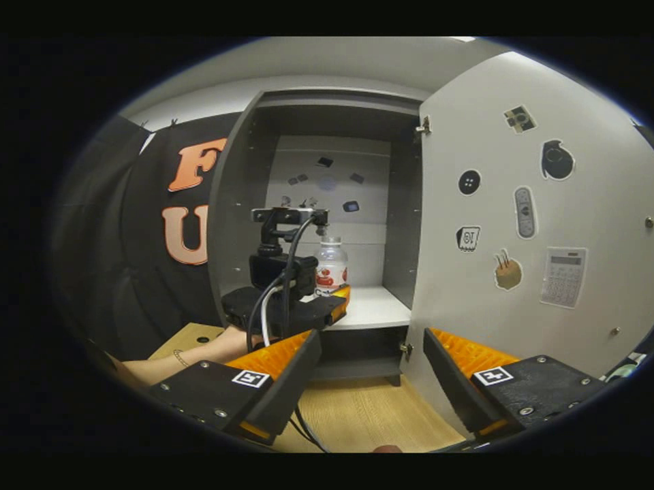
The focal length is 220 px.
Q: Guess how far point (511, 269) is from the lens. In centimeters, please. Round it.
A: 16 centimeters
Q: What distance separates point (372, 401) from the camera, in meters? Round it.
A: 0.40 meters
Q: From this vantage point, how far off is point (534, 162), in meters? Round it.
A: 0.12 meters
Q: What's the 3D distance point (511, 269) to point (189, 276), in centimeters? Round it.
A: 102 centimeters
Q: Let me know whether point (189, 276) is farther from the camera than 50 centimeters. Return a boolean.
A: true
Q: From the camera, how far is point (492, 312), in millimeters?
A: 179 millimeters
